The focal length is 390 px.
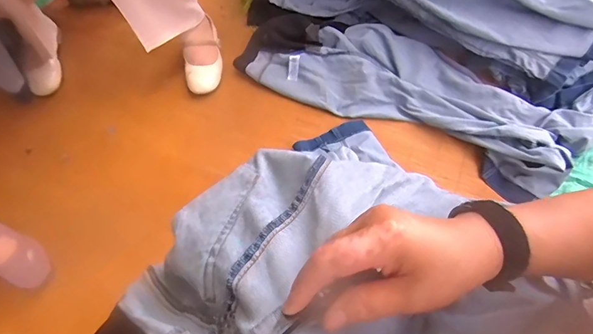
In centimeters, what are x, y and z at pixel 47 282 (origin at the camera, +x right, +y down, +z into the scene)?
(-52.5, 24.4, 86.7)

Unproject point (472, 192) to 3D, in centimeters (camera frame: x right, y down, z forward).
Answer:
(40.3, 5.8, 87.4)

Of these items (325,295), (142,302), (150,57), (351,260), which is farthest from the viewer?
(150,57)

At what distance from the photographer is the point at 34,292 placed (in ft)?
2.81

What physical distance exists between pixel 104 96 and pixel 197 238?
2.666ft

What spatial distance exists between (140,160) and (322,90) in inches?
18.81

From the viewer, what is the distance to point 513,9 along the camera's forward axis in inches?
34.08

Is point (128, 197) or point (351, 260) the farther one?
point (128, 197)

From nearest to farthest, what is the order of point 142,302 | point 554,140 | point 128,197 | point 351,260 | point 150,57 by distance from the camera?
point 351,260, point 142,302, point 554,140, point 128,197, point 150,57

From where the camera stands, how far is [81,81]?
1.05 meters

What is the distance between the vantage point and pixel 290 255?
1.025ft

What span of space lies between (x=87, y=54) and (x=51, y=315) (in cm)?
65.1

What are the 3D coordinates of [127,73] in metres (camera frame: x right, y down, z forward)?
(-0.437, -0.242, 1.041)

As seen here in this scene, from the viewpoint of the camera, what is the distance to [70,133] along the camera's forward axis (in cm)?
99.2

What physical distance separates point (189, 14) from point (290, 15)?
25.6 cm

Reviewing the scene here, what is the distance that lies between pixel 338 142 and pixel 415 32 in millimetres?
371

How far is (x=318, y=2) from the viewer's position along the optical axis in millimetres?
1028

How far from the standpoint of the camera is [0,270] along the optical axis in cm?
83.6

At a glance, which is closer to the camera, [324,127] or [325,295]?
[325,295]

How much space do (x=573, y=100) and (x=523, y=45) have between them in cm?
19.0

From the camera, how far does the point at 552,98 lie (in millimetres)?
911

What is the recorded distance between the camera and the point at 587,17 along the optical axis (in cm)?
84.0

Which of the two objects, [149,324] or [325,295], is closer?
[325,295]
